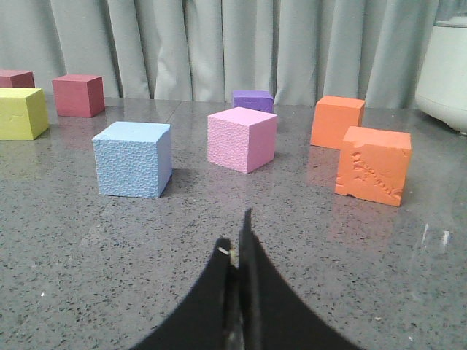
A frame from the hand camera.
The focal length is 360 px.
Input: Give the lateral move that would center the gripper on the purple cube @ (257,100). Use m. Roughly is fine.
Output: 0.03 right
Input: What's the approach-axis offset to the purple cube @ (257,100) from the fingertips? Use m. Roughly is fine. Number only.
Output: 0.44
